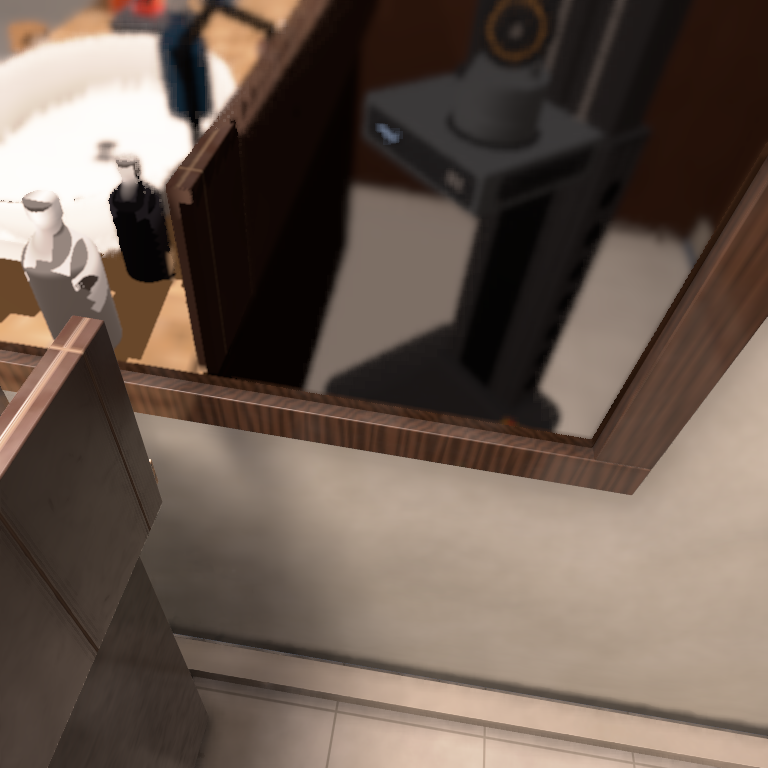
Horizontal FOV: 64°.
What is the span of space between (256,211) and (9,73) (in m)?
0.186

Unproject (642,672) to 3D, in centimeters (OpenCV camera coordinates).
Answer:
(50.1, 55.9, 119.0)

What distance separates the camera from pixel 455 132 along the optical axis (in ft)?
1.357

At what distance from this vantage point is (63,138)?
0.455 m

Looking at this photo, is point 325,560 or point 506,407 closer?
point 506,407

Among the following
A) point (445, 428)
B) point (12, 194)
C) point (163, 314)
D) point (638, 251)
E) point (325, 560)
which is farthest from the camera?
point (325, 560)

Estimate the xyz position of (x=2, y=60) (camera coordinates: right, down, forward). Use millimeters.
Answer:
(-260, -220, 418)

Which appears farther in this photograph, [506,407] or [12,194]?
[506,407]

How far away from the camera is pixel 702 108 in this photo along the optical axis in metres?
0.382

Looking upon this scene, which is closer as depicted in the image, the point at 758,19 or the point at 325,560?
the point at 758,19

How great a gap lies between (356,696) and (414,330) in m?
1.025

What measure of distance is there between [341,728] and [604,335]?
1118 mm

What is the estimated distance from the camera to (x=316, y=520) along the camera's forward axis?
0.921m

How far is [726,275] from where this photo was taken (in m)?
0.450

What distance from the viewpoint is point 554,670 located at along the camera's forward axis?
4.079ft

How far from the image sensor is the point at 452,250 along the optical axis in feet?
1.584

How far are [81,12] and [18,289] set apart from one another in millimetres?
283

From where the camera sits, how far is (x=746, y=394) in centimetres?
61.8

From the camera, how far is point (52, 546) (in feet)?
1.428

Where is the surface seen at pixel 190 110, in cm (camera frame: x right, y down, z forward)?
(-13.4, -19.0, 42.7)

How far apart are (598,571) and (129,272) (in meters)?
0.766

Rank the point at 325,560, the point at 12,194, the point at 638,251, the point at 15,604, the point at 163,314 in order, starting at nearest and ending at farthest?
the point at 15,604, the point at 638,251, the point at 12,194, the point at 163,314, the point at 325,560

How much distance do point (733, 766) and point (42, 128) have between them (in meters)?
1.634
